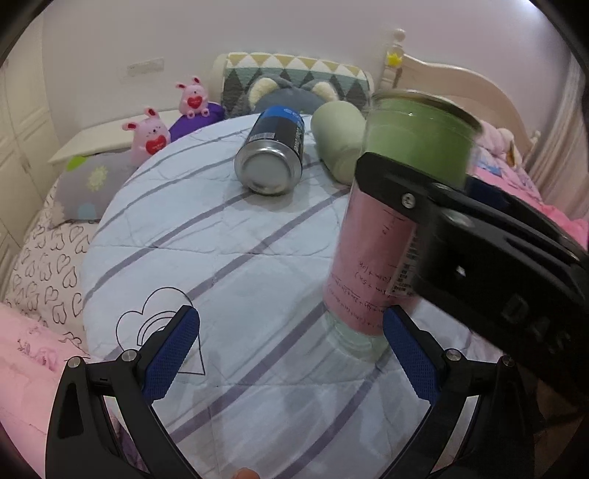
the surface at (x=193, y=85) distance from the surface at (x=117, y=125) - 27.7 inches
far object the surface at (x=117, y=125) vs the surface at (x=193, y=85) - The surface at (x=117, y=125)
range to the surface at (x=335, y=76) - 31.4 inches
the surface at (x=118, y=297) to the surface at (x=183, y=152) straight line - 8.2 inches
